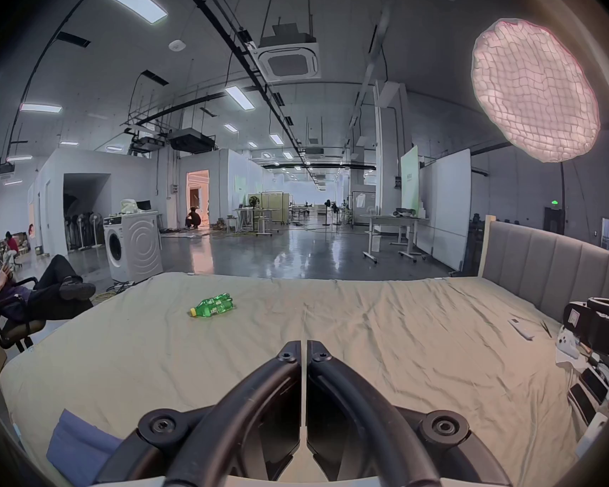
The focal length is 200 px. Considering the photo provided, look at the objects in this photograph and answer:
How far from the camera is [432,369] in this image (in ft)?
1.187

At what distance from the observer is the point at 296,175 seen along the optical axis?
7064mm

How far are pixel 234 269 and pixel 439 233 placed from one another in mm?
3368

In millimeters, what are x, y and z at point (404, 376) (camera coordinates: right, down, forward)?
(230, 300, 359)

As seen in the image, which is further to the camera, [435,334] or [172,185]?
[172,185]

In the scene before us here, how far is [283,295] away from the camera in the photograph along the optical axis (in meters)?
0.813

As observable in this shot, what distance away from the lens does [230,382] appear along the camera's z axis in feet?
1.133

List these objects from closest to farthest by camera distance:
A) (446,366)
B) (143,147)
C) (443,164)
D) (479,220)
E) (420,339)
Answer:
(446,366)
(420,339)
(479,220)
(443,164)
(143,147)

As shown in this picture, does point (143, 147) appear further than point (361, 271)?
Yes

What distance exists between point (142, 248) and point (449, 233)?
4273 millimetres

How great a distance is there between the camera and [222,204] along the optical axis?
6596 mm

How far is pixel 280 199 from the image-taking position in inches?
261.33

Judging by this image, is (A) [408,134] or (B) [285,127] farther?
(B) [285,127]

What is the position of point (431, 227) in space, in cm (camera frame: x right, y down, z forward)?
(234.7, -31.4, 326.6)

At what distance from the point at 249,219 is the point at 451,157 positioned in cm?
564.8

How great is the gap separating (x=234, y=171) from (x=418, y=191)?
231.72 inches

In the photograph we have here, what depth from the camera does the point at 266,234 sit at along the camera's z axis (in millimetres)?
5513

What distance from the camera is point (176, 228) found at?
6424 millimetres

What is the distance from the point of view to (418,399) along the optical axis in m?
0.284

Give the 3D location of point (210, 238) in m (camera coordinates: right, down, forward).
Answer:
(-2.583, -0.168, 5.217)

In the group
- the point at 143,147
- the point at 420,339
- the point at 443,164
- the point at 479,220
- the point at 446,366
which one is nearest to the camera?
the point at 446,366

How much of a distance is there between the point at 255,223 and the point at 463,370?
6206mm

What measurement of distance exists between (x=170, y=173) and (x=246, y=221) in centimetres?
349.5
